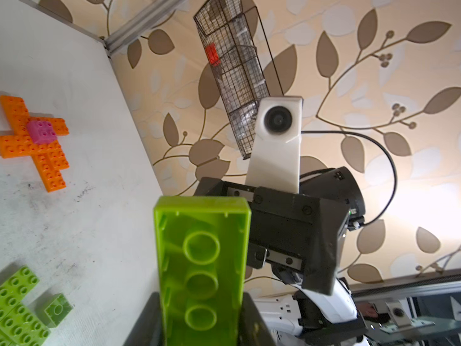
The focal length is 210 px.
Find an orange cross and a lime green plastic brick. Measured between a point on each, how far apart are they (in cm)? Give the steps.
Orange cross: pixel (14, 146), depth: about 32.9 cm
Lime green plastic brick: pixel (208, 331), depth: about 8.2 cm
Difference in the image plane: about 31.8 cm
Depth difference = 32.9 - 8.2 = 24.7 cm
Total distance = sqrt(difference in the image plane^2 + depth difference^2) = sqrt(31.8^2 + 24.7^2) = 40.3 cm
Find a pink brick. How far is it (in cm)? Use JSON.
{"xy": [41, 132], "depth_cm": 35.3}
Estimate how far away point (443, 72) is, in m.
0.533
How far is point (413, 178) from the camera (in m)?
0.594
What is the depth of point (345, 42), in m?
0.574
